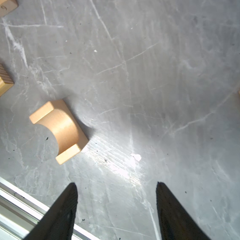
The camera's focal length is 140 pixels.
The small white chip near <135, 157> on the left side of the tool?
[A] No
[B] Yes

A

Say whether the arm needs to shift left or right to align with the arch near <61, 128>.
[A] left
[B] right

A

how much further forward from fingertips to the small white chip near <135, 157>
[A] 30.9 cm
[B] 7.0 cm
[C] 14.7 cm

B

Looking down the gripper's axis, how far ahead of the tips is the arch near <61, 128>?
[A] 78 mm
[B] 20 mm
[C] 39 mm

A

